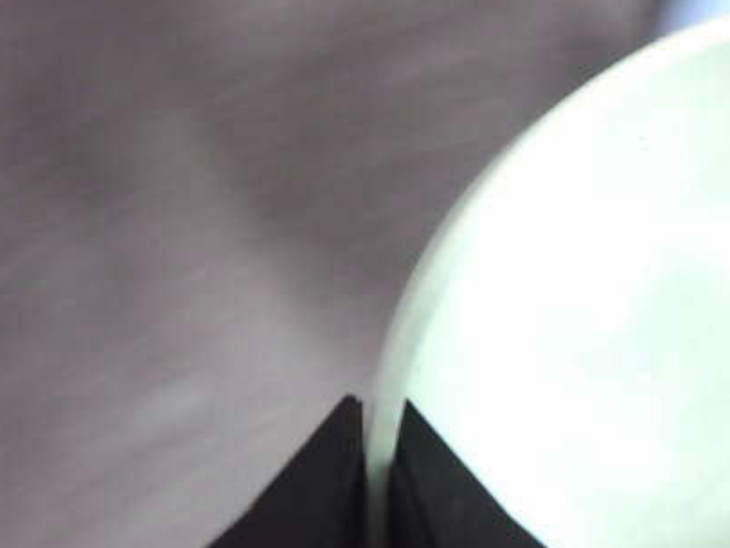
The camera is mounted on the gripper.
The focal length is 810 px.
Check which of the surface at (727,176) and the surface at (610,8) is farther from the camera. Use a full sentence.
Measured from the camera, the farther of the surface at (727,176) and the surface at (610,8) is the surface at (610,8).
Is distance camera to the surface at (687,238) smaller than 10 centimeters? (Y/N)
N
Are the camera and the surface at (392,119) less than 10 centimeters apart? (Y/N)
N
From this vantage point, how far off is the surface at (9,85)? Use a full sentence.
The picture puts the surface at (9,85) at a depth of 23.6 centimeters.
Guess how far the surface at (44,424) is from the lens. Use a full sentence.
The surface at (44,424) lies at roughly 23.3 centimeters from the camera.
